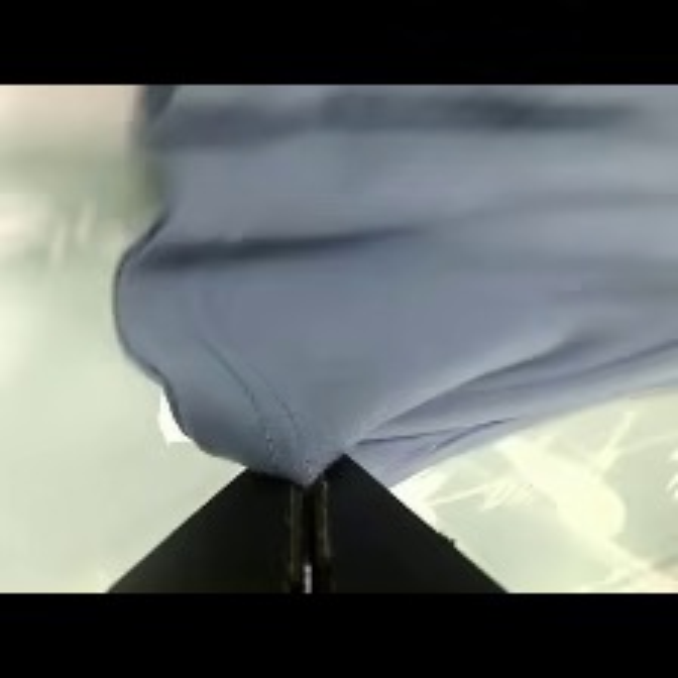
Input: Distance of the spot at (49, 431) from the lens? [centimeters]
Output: ~18.6 cm
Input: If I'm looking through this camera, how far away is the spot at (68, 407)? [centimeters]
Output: ~18.5 cm
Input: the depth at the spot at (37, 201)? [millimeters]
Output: ~154 mm
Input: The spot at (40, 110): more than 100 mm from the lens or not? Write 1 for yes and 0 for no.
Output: 1
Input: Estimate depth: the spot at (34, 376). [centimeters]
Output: ~17.6 cm
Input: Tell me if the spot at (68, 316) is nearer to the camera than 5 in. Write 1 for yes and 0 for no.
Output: 0
